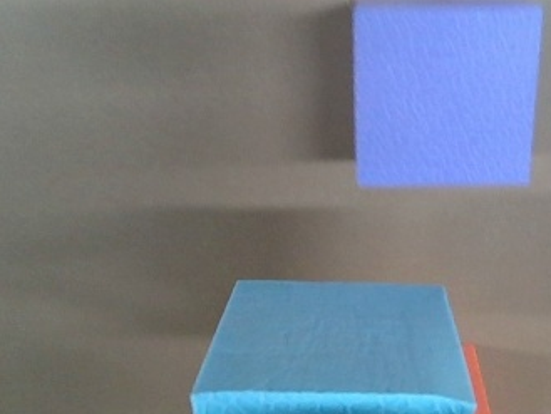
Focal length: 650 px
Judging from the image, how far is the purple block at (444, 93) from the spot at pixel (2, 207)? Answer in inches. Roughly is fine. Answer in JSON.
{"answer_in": 8}

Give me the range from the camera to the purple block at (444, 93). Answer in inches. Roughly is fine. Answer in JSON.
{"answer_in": 8}

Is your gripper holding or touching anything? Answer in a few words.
Can't tell; no gripper fingers visible

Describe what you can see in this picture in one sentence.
A light blue block sits at the bottom with a sliver of an orange-red object behind it, and a purple-blue block is at the upper right, all against a plain brownish-grey surface.

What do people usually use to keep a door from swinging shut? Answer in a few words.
A doorstop

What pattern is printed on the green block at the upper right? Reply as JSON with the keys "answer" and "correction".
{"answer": null, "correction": "The block at the upper right is purple-blue, not green, and it has no printed pattern."}

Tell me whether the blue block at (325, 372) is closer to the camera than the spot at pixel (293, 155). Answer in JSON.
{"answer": true}

